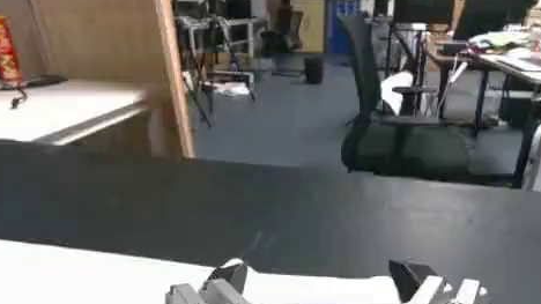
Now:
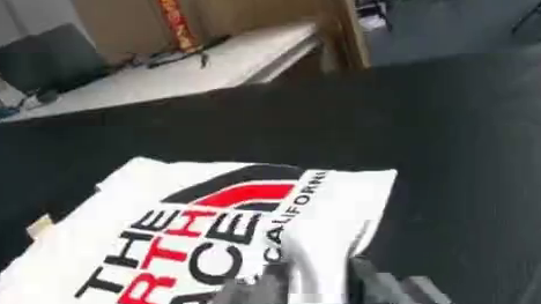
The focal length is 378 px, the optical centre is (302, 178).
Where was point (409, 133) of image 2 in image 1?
[125, 218]
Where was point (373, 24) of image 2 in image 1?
[239, 91]
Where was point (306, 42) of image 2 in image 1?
[130, 107]
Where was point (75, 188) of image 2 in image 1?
out of view
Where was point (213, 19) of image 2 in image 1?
[51, 57]
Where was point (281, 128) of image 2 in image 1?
[35, 195]
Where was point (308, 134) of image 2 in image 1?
[53, 204]
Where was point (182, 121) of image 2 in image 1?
out of view
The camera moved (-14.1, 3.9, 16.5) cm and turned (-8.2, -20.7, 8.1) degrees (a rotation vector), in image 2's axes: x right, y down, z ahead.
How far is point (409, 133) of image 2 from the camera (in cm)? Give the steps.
In image 1: (125, 218)
Lens distortion: small
Corrected for the turn = (125, 218) rotated by (8.2, 20.7, -8.1) degrees = (276, 175)
Parallax in x = 276 − 409 = -133 px
Pixels from centre = 276 − 302 = -26 px
Depth = (focal length × move right − pixels from centre × move ahead) / parallax = (378 × (-14.1) − (-26) × 16.5) / (-133) = (-5329.8 − (-429)) / (-133) = -4900.8 / (-133) = 36.8 cm
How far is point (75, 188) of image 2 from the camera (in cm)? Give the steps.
In image 1: out of view, so can't triangulate
Depth ≈ 49.7 cm
